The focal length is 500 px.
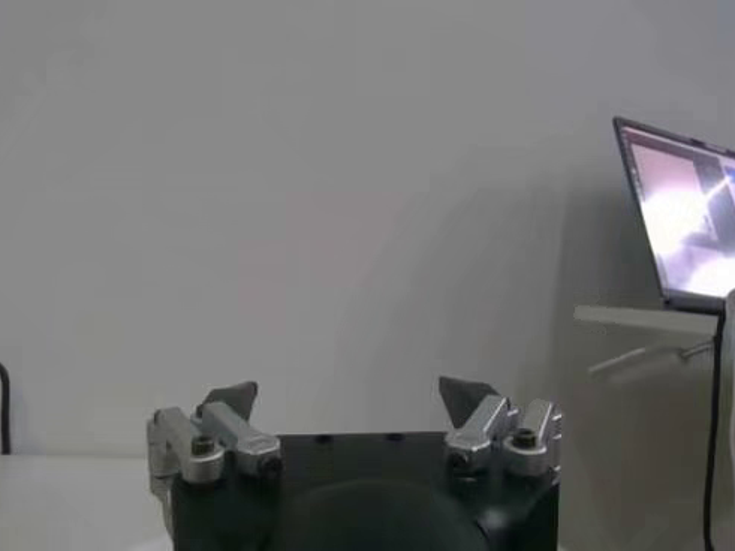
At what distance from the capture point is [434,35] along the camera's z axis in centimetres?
61.3

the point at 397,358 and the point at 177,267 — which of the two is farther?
the point at 397,358

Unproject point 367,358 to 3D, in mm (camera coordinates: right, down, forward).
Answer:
(-1, 101, 606)

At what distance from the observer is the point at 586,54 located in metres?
0.69

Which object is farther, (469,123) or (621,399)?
(621,399)

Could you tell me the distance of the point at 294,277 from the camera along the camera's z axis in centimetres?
57.4

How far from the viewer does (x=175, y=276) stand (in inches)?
21.01

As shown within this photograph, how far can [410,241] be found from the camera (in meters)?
0.62

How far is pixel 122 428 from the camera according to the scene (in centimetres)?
52.3

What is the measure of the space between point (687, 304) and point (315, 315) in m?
0.41

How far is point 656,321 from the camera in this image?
1.641ft

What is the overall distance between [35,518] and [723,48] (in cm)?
102.9

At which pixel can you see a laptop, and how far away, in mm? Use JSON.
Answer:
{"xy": [714, 210], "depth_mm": 654}

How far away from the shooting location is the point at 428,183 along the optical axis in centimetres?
62.2

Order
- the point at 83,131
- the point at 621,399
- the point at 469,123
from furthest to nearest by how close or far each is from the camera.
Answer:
the point at 621,399 → the point at 469,123 → the point at 83,131

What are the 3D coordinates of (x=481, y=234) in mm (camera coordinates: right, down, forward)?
(145, -53, 646)

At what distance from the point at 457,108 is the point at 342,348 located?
330 mm

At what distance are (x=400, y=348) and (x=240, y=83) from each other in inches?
14.19
